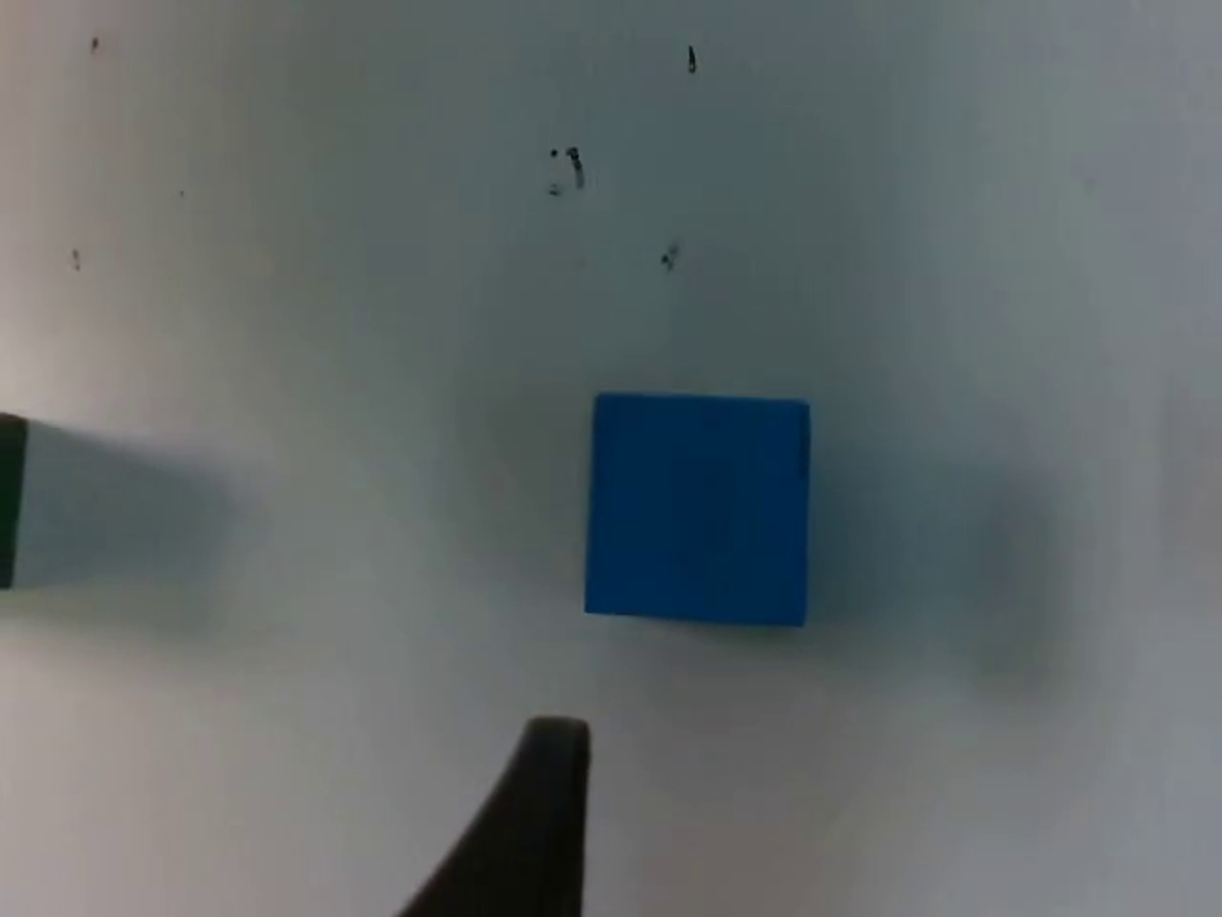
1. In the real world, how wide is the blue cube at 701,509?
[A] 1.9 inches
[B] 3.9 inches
[A] 1.9 inches
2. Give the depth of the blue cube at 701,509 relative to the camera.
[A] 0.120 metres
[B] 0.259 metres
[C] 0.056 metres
[B] 0.259 metres
